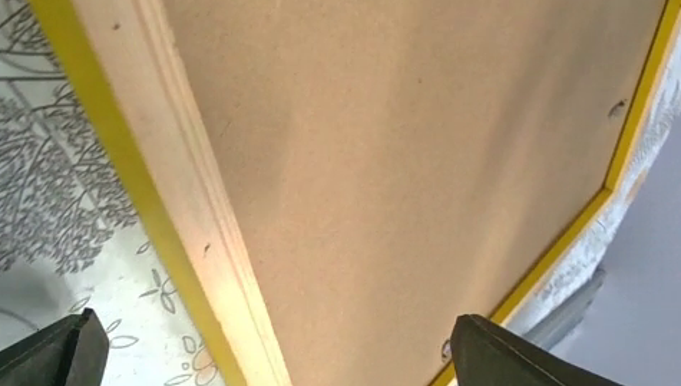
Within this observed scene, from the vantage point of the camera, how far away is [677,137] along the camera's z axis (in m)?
0.70

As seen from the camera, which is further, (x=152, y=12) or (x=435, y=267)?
(x=435, y=267)

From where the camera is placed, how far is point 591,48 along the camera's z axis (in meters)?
0.32

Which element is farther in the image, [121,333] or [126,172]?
[121,333]

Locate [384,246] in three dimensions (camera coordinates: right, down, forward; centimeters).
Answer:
(1.7, 2.2, 24.9)

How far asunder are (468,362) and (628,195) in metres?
0.57

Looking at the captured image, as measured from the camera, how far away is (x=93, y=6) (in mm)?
98

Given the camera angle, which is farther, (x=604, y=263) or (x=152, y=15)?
(x=604, y=263)

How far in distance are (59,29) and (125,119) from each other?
0.062ft

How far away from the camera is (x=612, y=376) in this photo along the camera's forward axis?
0.82m

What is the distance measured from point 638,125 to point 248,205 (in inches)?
13.77

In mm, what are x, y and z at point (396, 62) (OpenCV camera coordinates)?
(16, -40, 195)

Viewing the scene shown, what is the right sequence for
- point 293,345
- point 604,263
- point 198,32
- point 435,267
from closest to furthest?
point 198,32 < point 293,345 < point 435,267 < point 604,263

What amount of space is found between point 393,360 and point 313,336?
9.5 cm

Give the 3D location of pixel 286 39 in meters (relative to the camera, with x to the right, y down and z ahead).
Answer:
(-0.014, -0.037, 0.153)

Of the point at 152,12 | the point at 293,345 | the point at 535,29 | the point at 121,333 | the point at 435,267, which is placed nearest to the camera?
the point at 152,12

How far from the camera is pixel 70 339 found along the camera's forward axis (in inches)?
4.73

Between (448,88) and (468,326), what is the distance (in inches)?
4.37

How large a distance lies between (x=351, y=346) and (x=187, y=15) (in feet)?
0.59

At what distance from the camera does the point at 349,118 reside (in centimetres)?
18.9

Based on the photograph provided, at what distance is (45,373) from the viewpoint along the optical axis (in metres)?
0.11

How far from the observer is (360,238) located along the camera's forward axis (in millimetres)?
229

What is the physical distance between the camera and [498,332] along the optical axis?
0.13 meters
